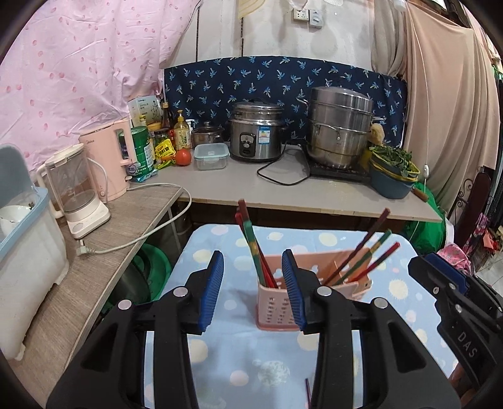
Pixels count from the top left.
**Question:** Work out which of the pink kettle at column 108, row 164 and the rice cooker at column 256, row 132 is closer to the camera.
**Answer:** The pink kettle

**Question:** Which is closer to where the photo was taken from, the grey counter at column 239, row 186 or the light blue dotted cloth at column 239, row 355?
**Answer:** The light blue dotted cloth

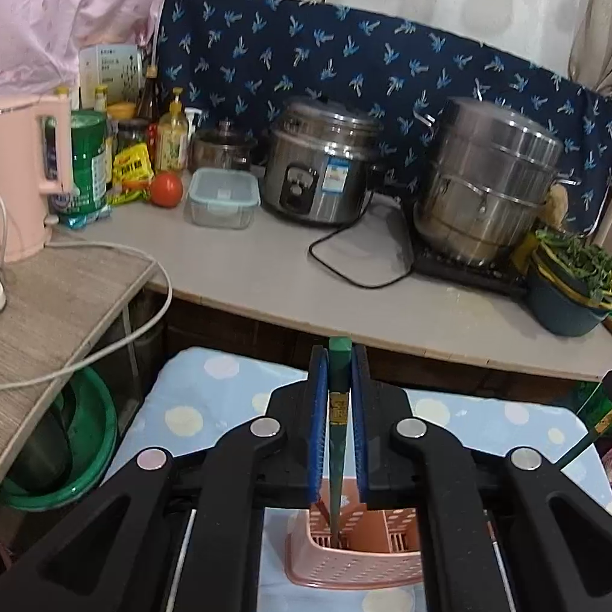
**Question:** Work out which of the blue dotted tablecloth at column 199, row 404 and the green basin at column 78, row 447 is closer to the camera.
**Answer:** The blue dotted tablecloth

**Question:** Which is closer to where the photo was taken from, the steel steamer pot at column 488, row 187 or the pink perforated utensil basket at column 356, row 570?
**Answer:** The pink perforated utensil basket

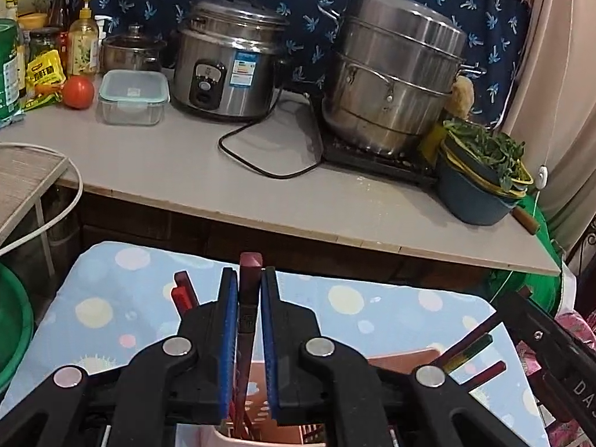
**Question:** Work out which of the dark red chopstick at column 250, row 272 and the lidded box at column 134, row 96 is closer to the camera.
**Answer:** The dark red chopstick

